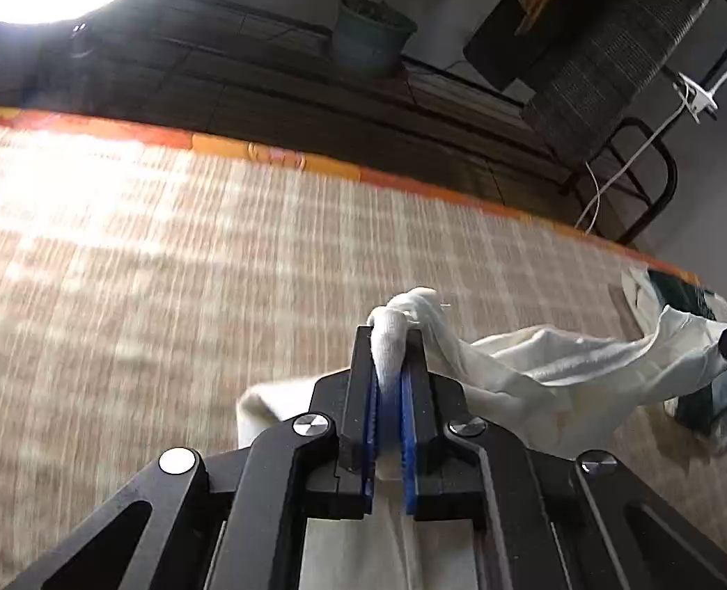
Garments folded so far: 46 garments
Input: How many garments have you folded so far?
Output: I have folded 46 garments so far.
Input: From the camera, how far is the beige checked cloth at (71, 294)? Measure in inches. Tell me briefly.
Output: Estimated at 9.1 inches.
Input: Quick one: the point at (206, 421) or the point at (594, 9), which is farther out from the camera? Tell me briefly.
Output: That's the point at (594, 9).
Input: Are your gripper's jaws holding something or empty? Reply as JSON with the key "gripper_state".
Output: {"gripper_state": "holding something"}
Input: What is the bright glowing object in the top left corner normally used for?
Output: Lighting up the area
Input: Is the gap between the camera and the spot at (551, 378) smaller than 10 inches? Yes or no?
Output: Yes.
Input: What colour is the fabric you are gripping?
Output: The fabric in my gripper is white.
